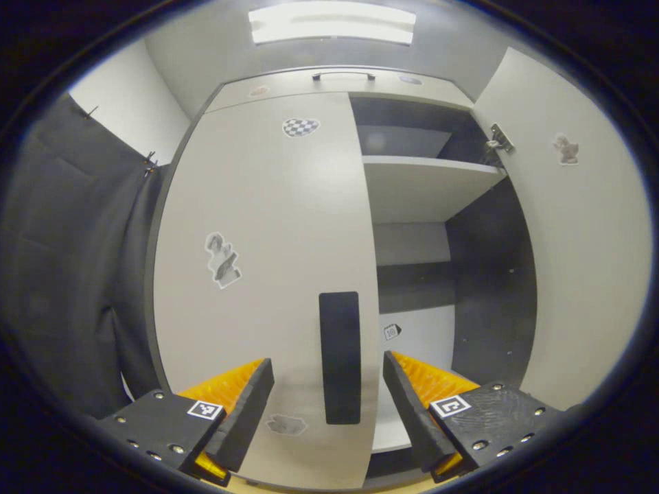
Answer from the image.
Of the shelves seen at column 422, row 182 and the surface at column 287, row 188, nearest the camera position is the surface at column 287, row 188.
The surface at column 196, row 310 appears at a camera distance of twenty-one centimetres.
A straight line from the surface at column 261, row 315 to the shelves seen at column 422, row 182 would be thirty-four centimetres long.
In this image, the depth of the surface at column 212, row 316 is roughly twenty-one centimetres.
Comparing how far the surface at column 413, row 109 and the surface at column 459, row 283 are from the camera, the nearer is the surface at column 413, row 109.
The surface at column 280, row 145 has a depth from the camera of twenty-six centimetres.
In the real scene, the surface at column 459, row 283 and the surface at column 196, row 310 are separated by fifty-five centimetres, point to point.
